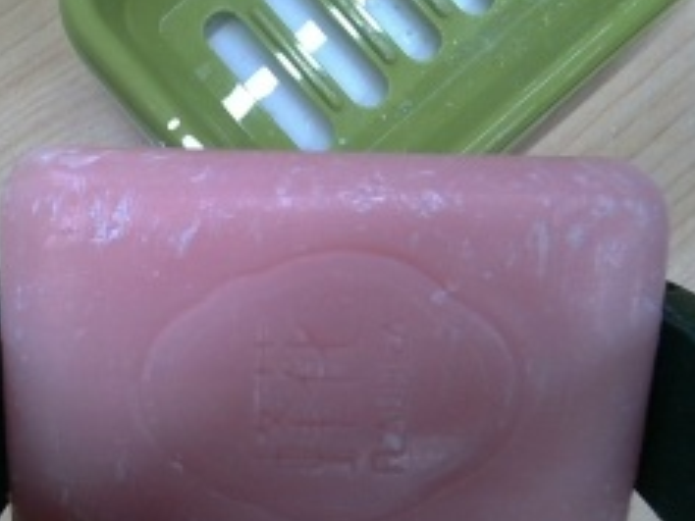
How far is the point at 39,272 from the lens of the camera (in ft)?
0.222

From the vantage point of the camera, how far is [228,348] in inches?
2.77

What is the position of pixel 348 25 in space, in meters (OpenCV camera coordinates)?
(0.000, -0.056, 0.158)

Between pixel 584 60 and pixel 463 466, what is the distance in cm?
9.4

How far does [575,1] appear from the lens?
0.157m

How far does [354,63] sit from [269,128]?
0.026 m

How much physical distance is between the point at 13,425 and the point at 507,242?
0.062 metres

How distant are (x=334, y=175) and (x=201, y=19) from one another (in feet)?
0.318

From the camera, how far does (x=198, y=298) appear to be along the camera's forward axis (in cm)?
6.9

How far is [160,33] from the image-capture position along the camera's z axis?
5.67 inches

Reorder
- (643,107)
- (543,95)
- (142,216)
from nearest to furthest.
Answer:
(142,216)
(543,95)
(643,107)

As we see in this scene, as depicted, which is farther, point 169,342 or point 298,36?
point 298,36

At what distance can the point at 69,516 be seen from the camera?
0.235 feet

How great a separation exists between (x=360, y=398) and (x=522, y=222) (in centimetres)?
2.6

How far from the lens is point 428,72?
6.16 inches

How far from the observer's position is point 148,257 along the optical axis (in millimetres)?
68

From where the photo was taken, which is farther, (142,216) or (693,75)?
(693,75)

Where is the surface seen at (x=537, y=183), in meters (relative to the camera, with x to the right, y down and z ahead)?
(0.020, -0.008, 0.074)

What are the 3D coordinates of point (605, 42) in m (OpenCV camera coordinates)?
(0.050, -0.043, 0.138)

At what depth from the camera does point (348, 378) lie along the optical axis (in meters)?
0.072

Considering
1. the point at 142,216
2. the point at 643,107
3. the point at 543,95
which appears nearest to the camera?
the point at 142,216

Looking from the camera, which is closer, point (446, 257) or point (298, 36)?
point (446, 257)

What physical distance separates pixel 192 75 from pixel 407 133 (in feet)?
0.168
